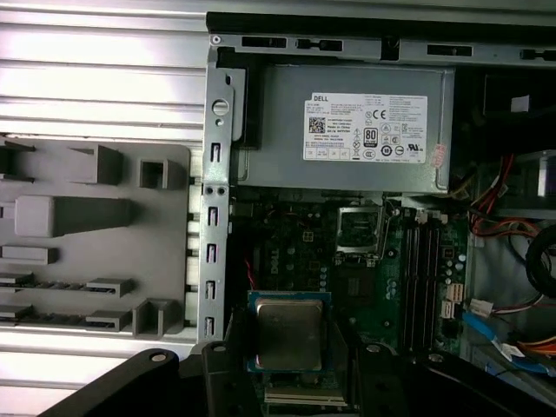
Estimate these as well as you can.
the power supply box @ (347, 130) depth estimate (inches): 8.5
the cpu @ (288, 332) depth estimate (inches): 6.0
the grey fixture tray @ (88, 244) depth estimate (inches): 14.7
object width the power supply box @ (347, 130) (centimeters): 7.8
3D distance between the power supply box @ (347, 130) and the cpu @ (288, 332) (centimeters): 13.0
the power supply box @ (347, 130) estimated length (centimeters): 12.1
